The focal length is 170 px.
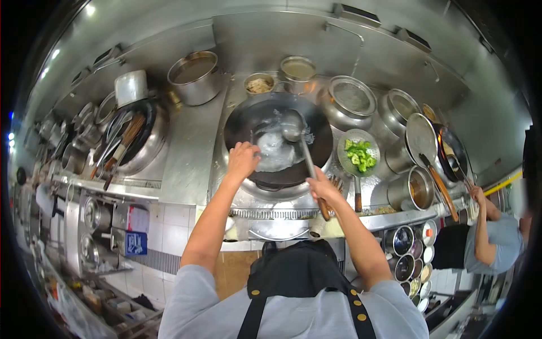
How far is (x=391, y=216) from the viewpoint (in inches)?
28.73

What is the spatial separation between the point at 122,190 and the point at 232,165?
93.0 centimetres

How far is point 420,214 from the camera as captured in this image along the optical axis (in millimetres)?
722

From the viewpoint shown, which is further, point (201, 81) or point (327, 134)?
point (201, 81)

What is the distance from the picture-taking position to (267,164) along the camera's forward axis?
72.6cm

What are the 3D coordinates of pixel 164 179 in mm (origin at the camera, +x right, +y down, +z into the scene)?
(-574, 53, 785)

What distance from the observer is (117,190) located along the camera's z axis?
2.611ft

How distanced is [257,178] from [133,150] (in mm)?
789

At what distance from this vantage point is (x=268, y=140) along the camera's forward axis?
30.56 inches

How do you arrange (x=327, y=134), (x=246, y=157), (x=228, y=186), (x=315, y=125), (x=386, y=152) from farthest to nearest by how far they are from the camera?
(x=386, y=152)
(x=315, y=125)
(x=327, y=134)
(x=246, y=157)
(x=228, y=186)

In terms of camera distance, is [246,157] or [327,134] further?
[327,134]

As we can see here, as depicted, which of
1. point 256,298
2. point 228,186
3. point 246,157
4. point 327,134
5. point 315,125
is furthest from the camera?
point 315,125

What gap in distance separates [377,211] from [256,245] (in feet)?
3.619

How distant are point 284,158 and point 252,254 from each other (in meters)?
1.065

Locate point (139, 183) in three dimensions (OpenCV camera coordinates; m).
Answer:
(-0.847, 0.085, 0.851)

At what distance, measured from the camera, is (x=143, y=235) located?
135.9cm

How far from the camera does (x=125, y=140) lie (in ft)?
2.296

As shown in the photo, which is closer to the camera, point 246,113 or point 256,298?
point 256,298

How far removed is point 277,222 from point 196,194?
1.300 ft

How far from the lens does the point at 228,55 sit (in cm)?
102.3

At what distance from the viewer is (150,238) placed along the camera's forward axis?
1430 mm

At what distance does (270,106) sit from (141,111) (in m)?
0.845

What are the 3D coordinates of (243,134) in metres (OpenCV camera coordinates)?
(-0.134, -0.161, 0.767)
